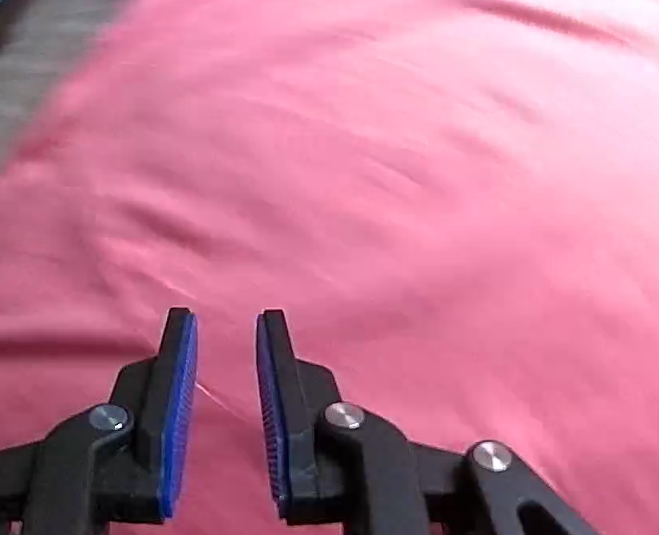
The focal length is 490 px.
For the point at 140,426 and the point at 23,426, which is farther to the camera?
the point at 23,426

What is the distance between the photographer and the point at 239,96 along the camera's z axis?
230mm

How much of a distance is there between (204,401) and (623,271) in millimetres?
185

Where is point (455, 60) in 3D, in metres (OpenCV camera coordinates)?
(0.066, -0.098, 0.223)

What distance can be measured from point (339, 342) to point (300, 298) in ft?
0.079

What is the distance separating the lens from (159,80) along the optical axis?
24.0 cm

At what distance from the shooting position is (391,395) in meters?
0.186

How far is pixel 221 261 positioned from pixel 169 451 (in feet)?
0.451

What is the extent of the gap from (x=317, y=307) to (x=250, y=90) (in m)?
0.114

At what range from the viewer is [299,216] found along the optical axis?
0.210 m

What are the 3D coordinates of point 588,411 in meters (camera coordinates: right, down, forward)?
(0.108, 0.061, 0.175)

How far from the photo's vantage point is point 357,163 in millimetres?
214

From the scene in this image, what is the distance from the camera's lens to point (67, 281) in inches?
8.32

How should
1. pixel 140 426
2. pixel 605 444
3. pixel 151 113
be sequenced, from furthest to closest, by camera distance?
pixel 151 113
pixel 605 444
pixel 140 426

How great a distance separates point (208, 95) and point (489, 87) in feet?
0.463

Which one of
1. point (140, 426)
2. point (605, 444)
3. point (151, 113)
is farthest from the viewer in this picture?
point (151, 113)

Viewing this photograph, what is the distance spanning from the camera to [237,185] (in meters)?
0.217

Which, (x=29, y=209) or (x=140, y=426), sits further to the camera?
(x=29, y=209)

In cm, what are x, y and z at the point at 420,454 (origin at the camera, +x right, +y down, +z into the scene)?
(1.7, 3.3, 8.1)

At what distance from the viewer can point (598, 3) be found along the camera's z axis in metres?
0.224

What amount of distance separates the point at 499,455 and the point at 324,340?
0.121 metres

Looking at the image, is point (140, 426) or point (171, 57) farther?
point (171, 57)

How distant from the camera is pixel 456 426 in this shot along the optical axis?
18.0 cm
